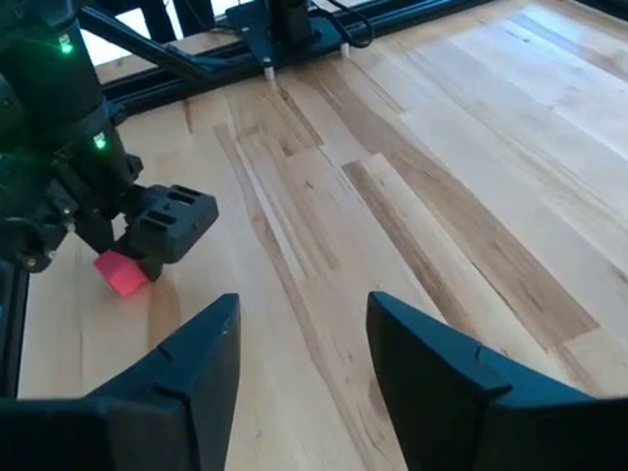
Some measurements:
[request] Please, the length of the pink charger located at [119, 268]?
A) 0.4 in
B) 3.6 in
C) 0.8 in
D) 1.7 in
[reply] D)
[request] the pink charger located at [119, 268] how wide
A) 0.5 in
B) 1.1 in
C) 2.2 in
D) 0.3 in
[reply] B)
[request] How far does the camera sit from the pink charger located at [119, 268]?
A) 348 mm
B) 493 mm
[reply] A)
